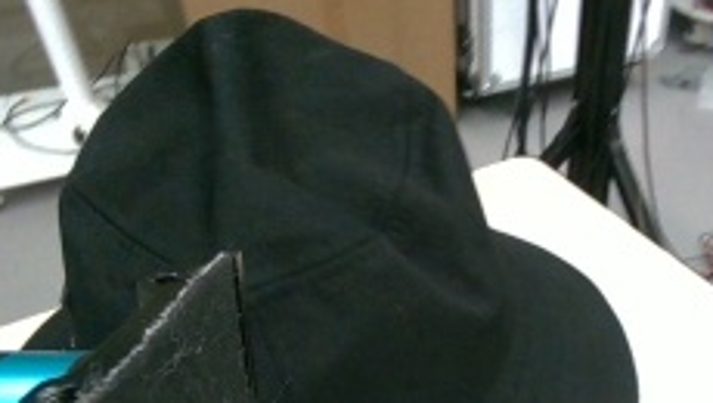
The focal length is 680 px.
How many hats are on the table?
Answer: There is one hat on the table.
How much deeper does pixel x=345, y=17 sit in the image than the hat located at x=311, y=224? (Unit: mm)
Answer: 1779
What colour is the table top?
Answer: White
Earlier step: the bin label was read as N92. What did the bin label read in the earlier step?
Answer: N92
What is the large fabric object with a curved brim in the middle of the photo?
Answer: A cap
